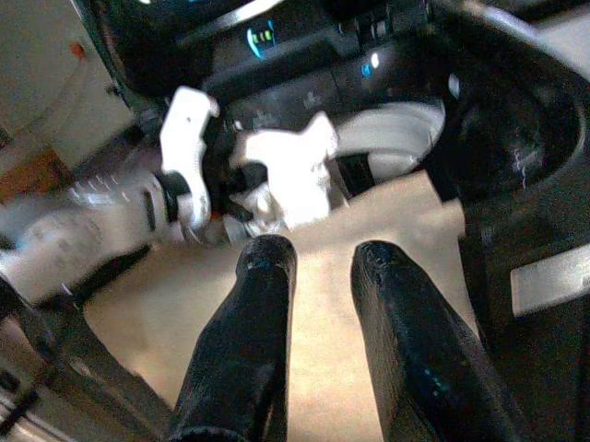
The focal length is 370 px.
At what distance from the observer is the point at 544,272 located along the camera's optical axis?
0.854 ft

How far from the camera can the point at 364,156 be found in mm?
680

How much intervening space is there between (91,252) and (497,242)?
0.289 metres

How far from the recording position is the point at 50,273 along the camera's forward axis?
25.5 centimetres

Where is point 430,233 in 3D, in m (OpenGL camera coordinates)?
(0.095, -0.012, -0.260)

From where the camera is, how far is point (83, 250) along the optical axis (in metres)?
0.269

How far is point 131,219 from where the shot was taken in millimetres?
300

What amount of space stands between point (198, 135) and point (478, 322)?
275 mm

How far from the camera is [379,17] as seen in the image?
0.523 metres

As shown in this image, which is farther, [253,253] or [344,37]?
[344,37]

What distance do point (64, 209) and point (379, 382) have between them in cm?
26.3

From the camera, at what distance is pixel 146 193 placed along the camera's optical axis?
0.309 metres

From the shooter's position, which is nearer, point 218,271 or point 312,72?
point 218,271

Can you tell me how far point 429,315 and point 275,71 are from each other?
592 mm

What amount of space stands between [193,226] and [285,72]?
1.164 ft

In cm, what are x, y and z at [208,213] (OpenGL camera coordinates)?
(-8.0, 0.3, -34.6)

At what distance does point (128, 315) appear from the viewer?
0.312 metres

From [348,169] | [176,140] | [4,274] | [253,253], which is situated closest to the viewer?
[253,253]

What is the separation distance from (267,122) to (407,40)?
0.839 ft

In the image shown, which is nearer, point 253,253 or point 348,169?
point 253,253

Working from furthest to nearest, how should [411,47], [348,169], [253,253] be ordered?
[348,169] → [411,47] → [253,253]

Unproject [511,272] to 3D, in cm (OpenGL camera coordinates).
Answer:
(15.2, -3.9, -26.1)

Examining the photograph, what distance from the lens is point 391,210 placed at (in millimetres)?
281
